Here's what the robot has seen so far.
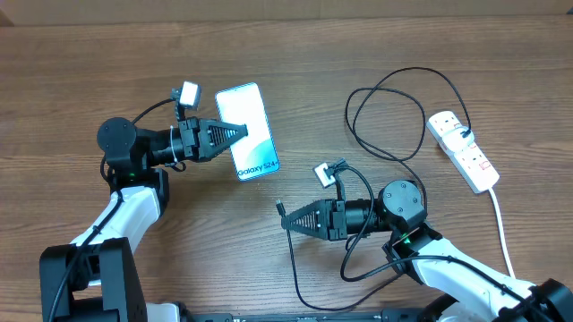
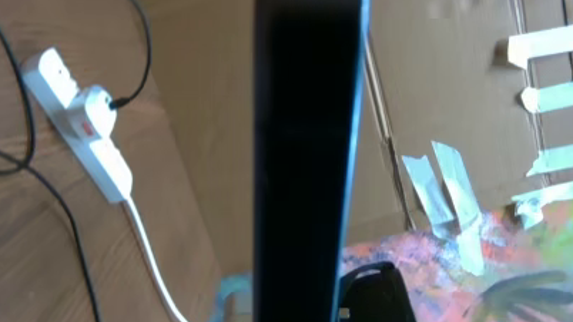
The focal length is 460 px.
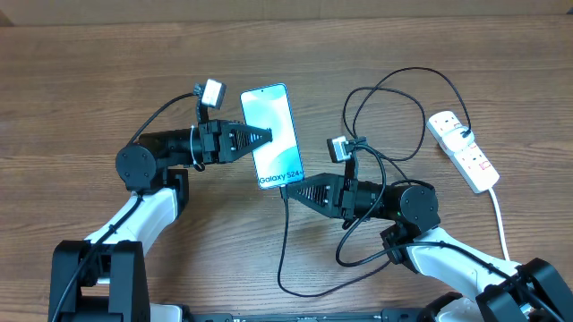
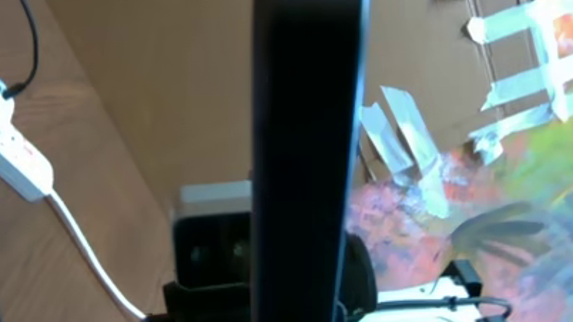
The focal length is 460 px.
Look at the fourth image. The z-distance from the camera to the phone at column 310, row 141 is 4.8 cm.
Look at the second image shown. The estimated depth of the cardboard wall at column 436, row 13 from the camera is 94.4 cm.
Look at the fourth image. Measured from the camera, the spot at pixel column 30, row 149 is 53.6 cm away.
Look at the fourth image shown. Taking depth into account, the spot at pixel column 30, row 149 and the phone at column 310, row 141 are 57.7 cm apart.
